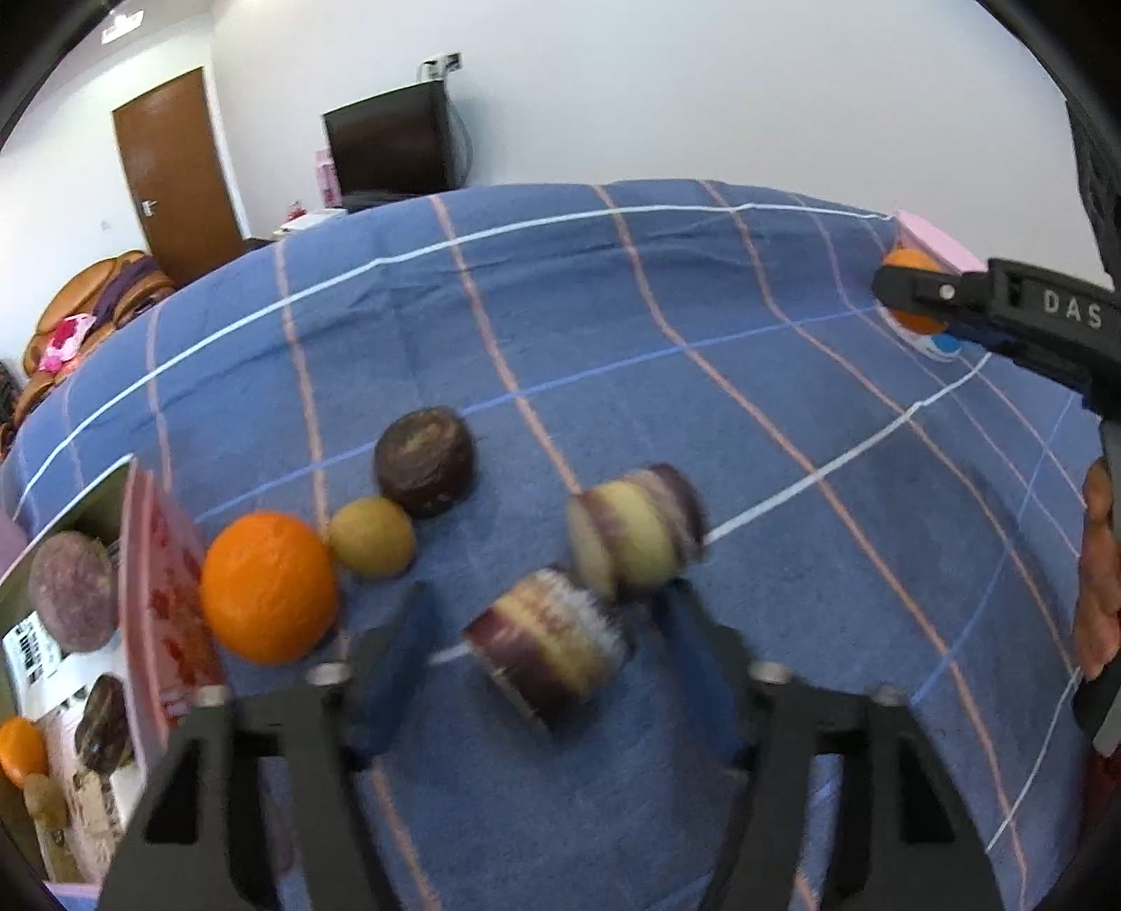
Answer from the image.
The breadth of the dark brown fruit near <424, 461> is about 3.5 centimetres.
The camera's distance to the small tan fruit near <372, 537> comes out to 11.8 centimetres.
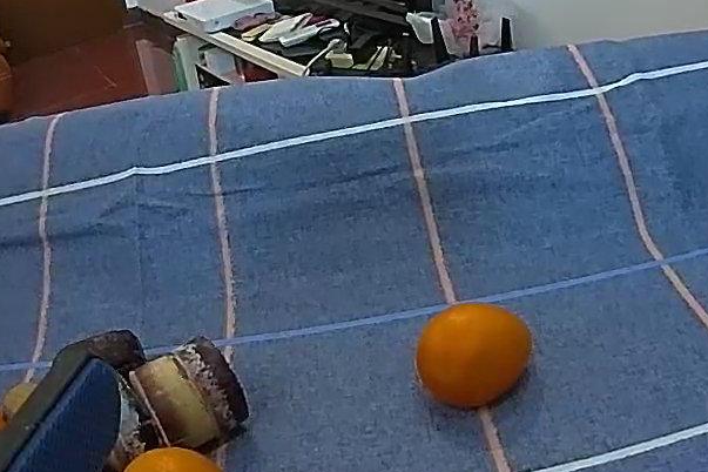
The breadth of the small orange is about 3.8 centimetres.
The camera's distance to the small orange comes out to 22.3 centimetres.
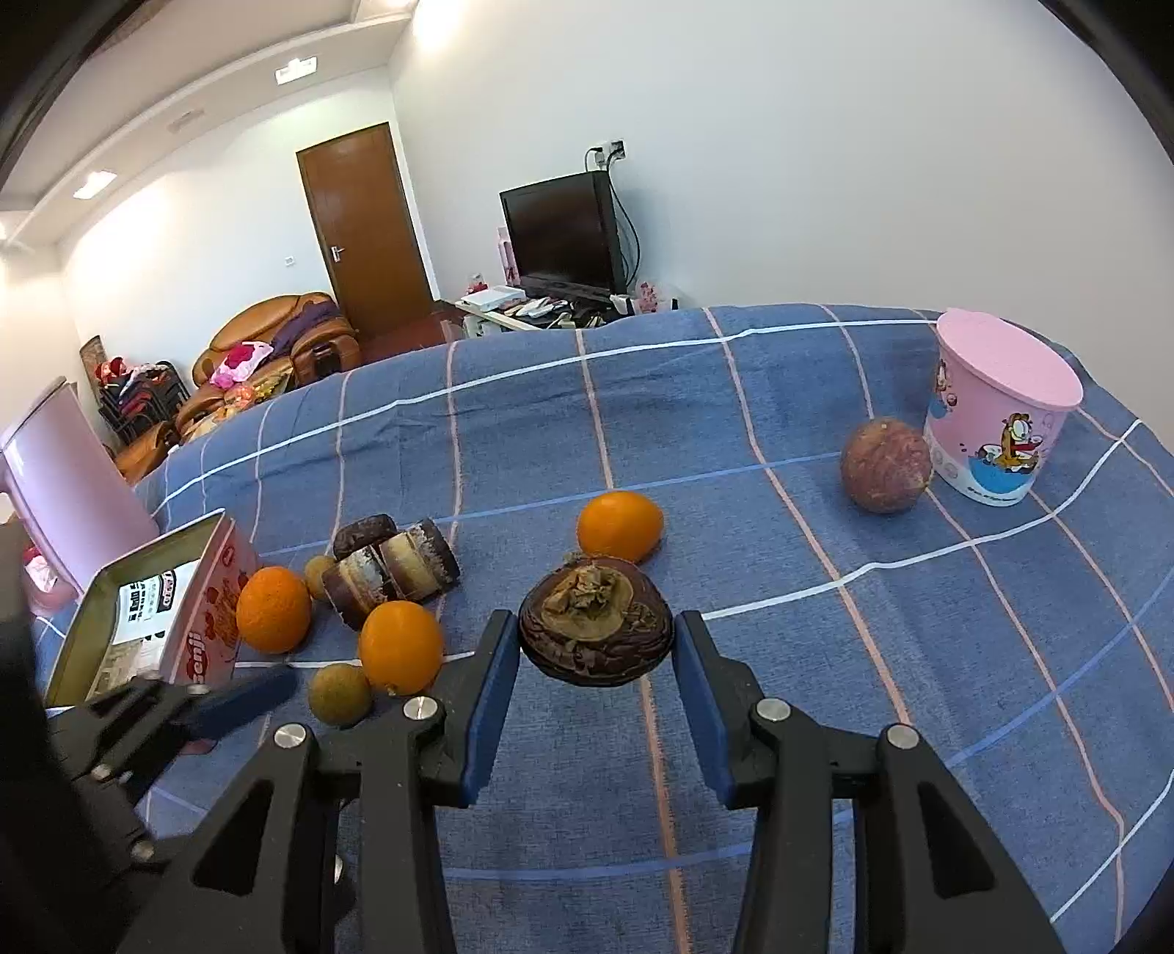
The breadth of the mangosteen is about 3.6 centimetres.
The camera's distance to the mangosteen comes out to 10.6 centimetres.
